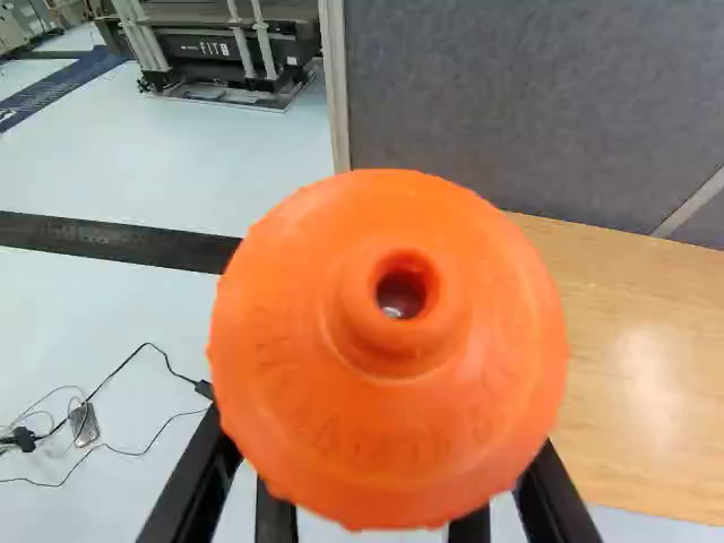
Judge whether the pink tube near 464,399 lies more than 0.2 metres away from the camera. I don't see the pink tube anywhere in the frame.
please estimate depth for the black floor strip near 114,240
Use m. 1.59 metres
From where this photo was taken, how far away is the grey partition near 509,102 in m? 0.55 metres
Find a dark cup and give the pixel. I'd need a view that shows the dark cup, and this one doesn't.
